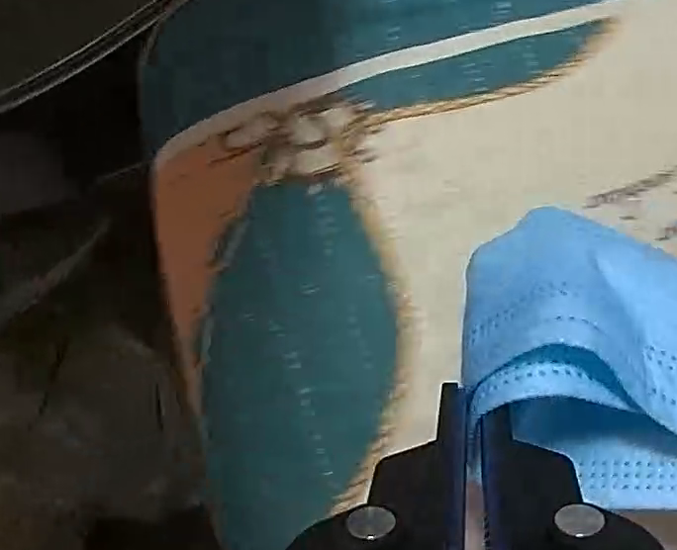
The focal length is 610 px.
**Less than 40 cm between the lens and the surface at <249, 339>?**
yep

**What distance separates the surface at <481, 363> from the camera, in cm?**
11.1 cm

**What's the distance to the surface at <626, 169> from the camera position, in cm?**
16.2 cm

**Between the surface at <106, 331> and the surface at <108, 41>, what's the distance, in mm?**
195 mm

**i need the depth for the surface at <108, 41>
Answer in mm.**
223 mm

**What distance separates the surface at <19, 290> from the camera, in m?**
0.339 m

